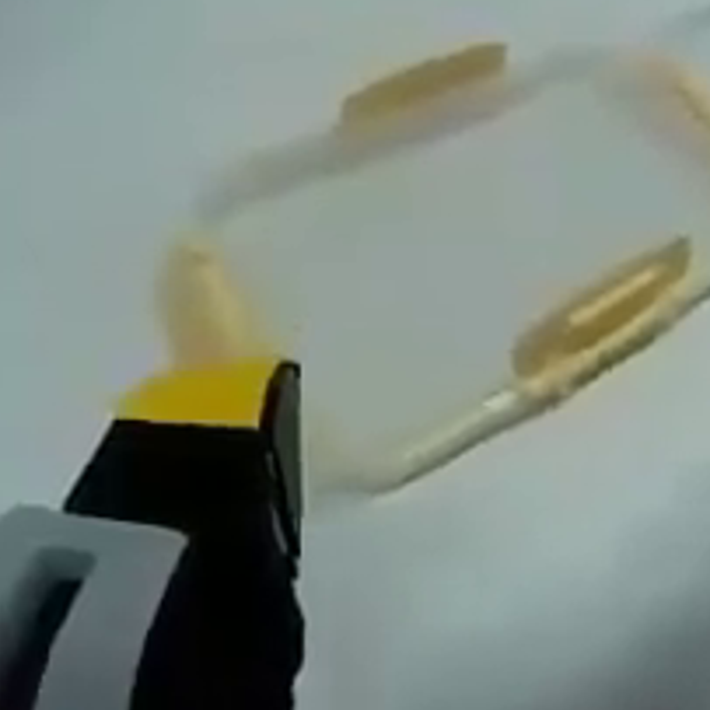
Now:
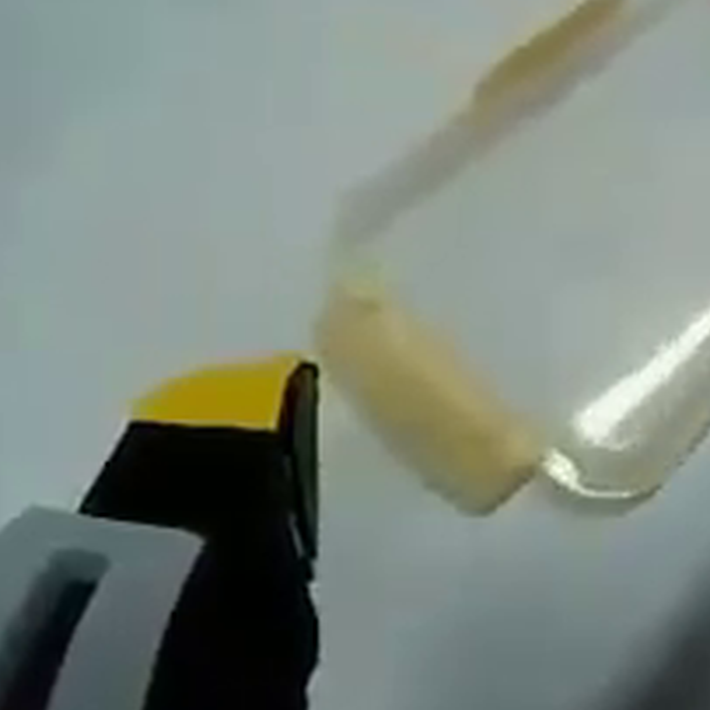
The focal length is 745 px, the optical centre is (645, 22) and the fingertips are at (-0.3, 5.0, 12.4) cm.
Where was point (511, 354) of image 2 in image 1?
[311, 332]
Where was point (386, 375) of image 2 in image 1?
[198, 320]
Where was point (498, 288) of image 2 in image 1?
[314, 278]
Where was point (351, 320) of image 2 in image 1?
[183, 269]
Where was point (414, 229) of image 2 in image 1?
[264, 216]
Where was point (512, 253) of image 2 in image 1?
[336, 253]
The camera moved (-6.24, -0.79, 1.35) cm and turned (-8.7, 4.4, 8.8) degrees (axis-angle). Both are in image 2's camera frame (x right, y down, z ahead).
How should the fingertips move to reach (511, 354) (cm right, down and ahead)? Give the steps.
Same point in image 1: (311, 332)
Lens distortion: too large to triangulate
Estimated depth ≈ 16.8 cm
Right of the camera ≈ -3.3 cm
Down from the camera ≈ 8.2 cm
Offset = (right, down, depth) - fingertips = (-3.3, 8.2, 16.8) - (-0.3, 5.0, 12.4) = (-3.0, 3.2, 4.4) cm
Between the fingers? no
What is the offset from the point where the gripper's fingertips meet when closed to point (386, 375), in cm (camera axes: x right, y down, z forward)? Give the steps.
Same point in image 1: (198, 320)
Lens distortion: too large to triangulate
Estimated depth ≈ 15.6 cm
Right of the camera ≈ -6.2 cm
Down from the camera ≈ 8.5 cm
Offset = (right, down, depth) - fingertips = (-6.2, 8.5, 15.6) - (-0.3, 5.0, 12.4) = (-5.9, 3.5, 3.2) cm
Between the fingers? no
